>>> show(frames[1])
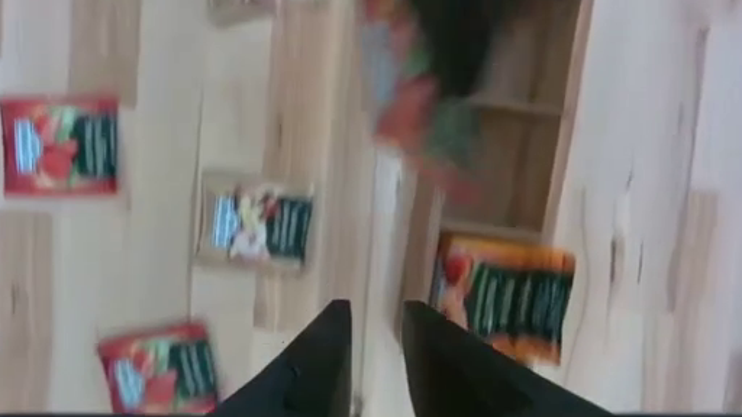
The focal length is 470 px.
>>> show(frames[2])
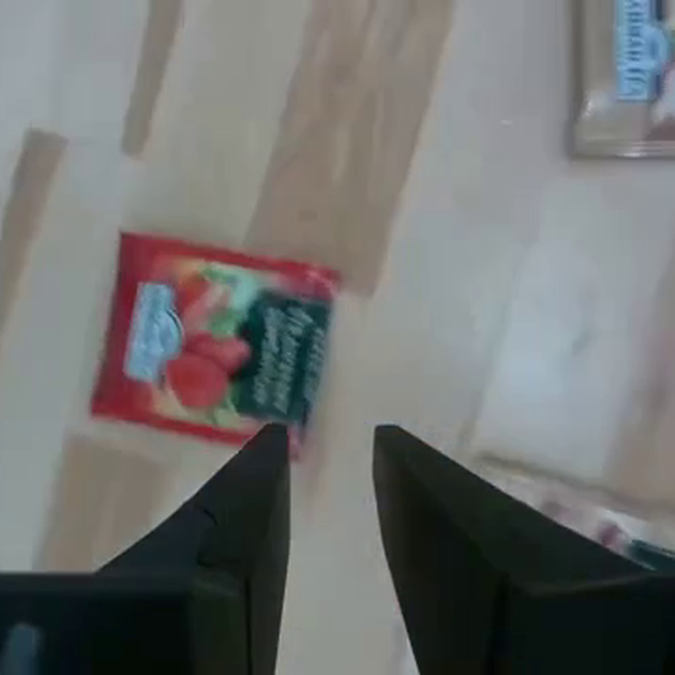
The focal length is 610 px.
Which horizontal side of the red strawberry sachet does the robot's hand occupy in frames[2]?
Right.
